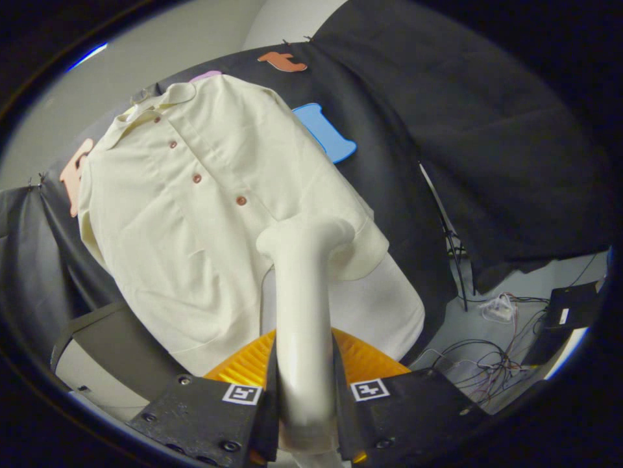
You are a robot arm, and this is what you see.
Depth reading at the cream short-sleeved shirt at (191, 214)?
267 millimeters
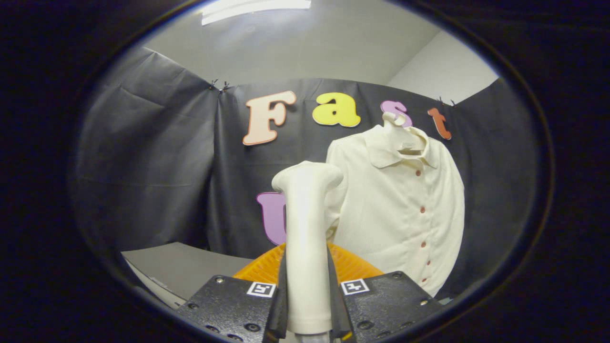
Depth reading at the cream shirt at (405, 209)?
279 millimeters
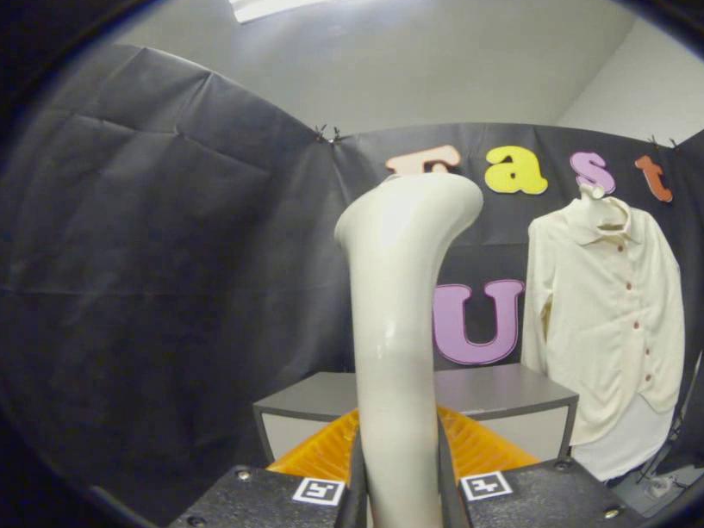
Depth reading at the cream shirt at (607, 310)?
386 millimeters
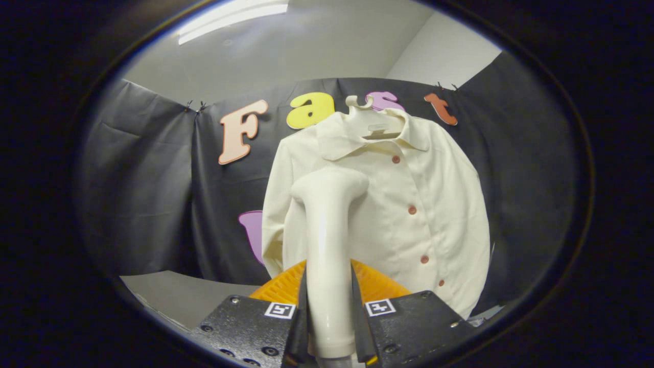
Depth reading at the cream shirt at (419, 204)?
245 millimeters
